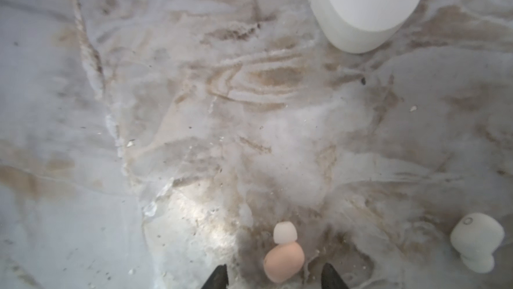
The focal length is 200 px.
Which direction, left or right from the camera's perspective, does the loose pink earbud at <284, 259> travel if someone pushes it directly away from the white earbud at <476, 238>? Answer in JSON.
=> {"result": "left"}
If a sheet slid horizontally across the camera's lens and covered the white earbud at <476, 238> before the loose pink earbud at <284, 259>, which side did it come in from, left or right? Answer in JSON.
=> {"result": "right"}
